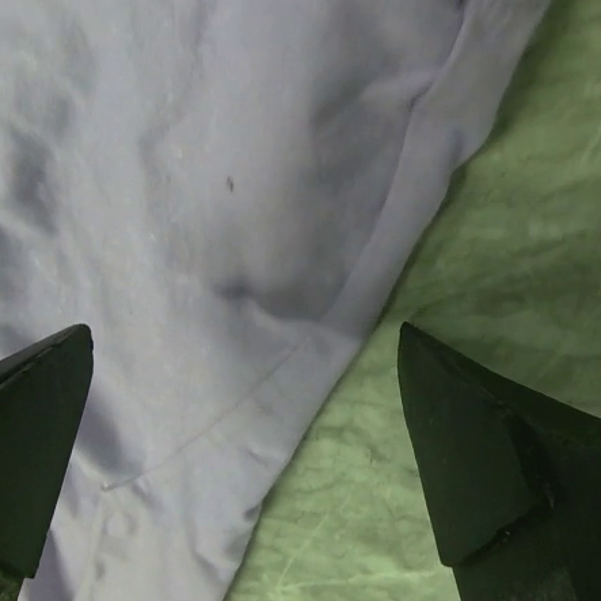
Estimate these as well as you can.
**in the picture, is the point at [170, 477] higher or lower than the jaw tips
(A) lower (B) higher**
(A) lower

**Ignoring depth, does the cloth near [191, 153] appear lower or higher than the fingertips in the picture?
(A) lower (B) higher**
(B) higher

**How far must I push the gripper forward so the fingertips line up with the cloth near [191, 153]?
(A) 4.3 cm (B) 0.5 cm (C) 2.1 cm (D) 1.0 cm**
(A) 4.3 cm

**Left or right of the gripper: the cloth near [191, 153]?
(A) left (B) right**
(A) left

